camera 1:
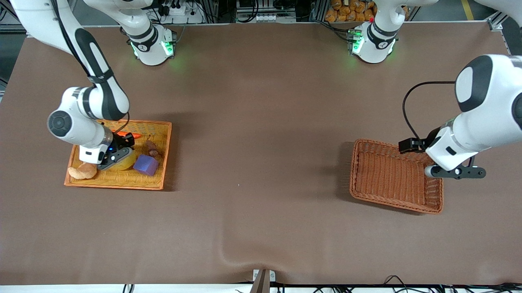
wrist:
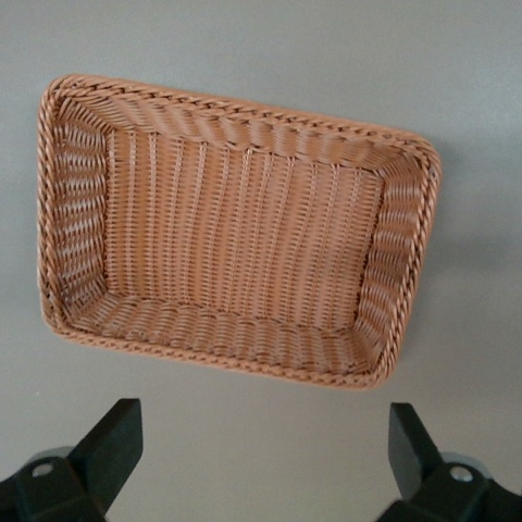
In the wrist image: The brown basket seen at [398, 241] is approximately twenty-four centimetres in width.
